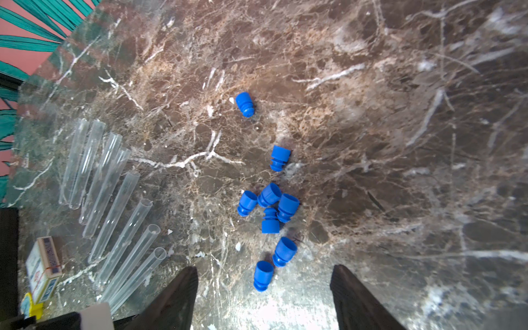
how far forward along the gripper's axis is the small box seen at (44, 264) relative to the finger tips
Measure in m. 0.149 m.
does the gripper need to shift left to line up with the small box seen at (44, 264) Yes.
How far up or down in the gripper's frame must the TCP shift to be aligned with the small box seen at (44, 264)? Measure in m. Down: 0.189 m.
